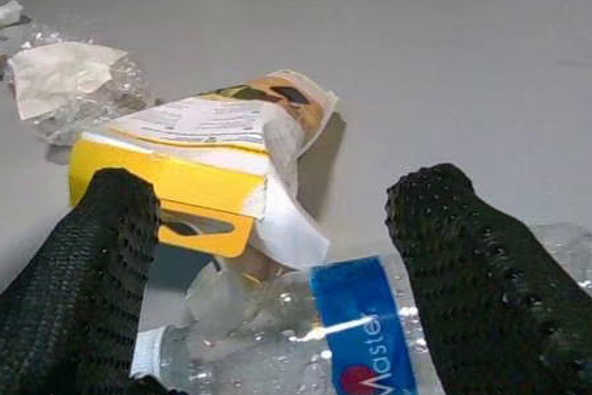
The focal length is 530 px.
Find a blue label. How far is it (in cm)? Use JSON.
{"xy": [375, 382], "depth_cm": 15.9}
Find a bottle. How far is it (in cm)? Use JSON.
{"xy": [331, 352], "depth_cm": 16.4}
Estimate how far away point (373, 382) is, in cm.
15.9
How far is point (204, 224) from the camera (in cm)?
20.3
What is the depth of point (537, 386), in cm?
6.1
